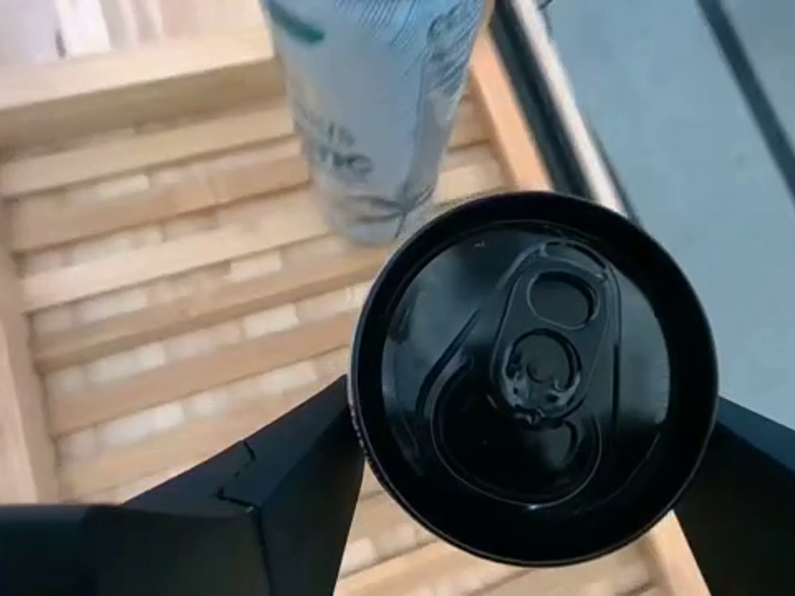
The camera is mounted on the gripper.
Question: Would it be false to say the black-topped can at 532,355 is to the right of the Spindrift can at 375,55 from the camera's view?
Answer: no

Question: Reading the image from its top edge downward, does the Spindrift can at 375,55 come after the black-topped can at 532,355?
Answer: no

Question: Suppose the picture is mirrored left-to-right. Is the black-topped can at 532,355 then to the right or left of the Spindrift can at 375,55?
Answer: left

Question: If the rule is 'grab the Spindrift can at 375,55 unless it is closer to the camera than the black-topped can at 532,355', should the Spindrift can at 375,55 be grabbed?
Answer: yes

